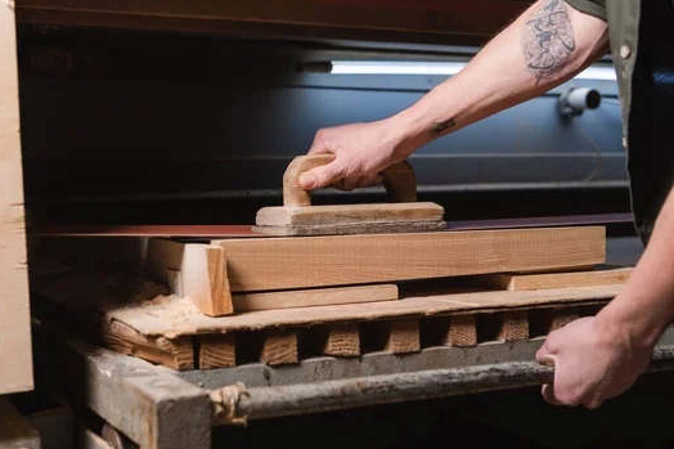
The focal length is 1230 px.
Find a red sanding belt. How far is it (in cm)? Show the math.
Position in the image: (245, 229)
Endpoints: (28, 229), (630, 219)
Size in the image = sqrt((630 - 28)^2 + (229 - 219)^2) = 602 px
Physical size ≈ 71.2 cm
Depth = focal length * physical size / size in the image = 1230 * 71.2 / 602 = 145.5 cm
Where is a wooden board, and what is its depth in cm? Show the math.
Position in the image: (404, 257)
Endpoints: (227, 265), (601, 246)
Size in the image = sqrt((601 - 227)^2 + (265 - 246)^2) = 374 px
Physical size ≈ 42.5 cm
Depth = focal length * physical size / size in the image = 1230 * 42.5 / 374 = 139.8 cm
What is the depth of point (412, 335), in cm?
134.0
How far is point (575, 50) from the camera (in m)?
1.448
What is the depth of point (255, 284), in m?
1.328
